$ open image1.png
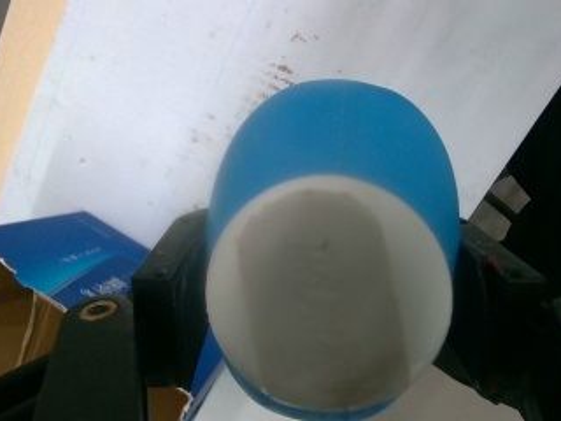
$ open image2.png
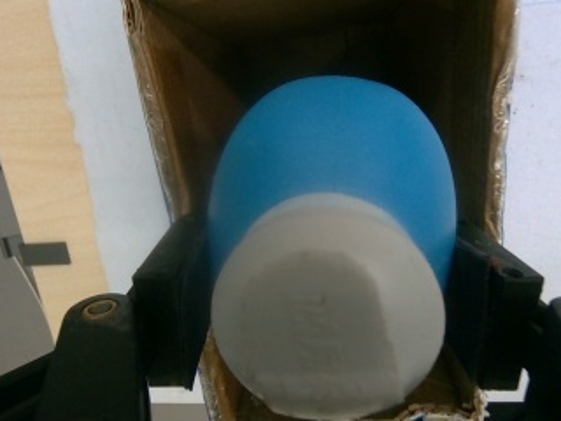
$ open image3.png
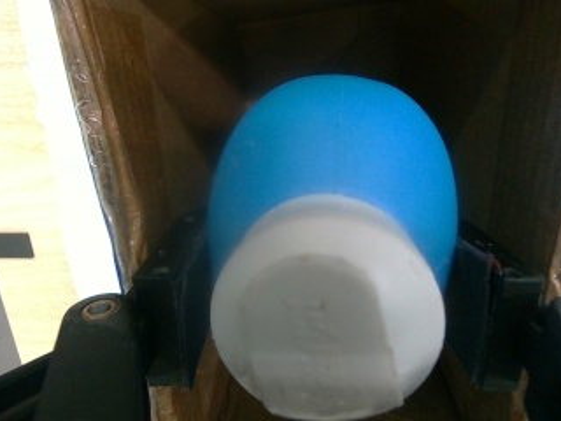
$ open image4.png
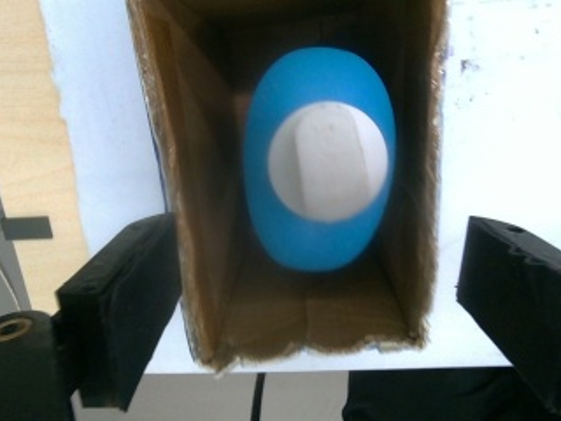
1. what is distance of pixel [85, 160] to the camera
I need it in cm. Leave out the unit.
29.6
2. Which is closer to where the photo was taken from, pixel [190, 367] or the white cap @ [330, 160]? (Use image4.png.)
white cap @ [330, 160]
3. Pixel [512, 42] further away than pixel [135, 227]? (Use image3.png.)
yes
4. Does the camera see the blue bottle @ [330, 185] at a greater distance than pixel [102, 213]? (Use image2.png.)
no
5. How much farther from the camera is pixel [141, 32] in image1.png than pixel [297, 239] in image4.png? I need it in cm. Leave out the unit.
28.8
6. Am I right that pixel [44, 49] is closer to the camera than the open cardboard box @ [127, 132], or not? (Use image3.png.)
no
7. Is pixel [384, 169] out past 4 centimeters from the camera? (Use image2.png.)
yes
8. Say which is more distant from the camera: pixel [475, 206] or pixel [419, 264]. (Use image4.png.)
pixel [475, 206]
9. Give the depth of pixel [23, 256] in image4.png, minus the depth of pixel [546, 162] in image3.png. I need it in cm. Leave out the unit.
25.5
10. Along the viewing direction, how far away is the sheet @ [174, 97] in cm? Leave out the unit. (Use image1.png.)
42.3
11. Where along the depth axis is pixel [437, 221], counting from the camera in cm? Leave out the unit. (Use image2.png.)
7.5
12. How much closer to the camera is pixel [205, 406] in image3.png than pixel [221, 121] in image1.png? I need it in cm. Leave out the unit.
30.9
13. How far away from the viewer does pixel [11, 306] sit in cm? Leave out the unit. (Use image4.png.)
96.6
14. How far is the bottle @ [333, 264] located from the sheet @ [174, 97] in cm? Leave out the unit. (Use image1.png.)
40.4
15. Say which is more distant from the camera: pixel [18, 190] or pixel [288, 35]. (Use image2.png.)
pixel [18, 190]
